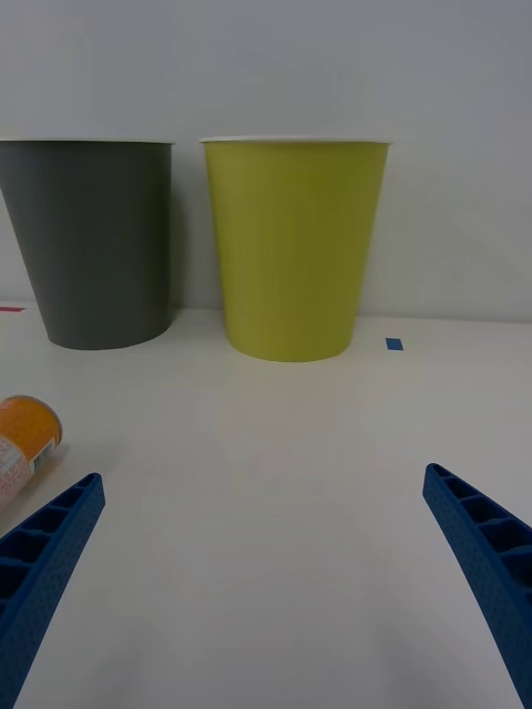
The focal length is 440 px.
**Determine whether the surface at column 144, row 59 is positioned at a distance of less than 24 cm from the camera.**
no

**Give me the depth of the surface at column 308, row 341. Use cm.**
48.4 cm

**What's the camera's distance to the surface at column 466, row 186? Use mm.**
554 mm

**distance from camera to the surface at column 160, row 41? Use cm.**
51.3 cm

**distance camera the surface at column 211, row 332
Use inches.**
22.6 in

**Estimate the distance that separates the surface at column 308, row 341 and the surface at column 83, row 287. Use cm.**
25.9 cm

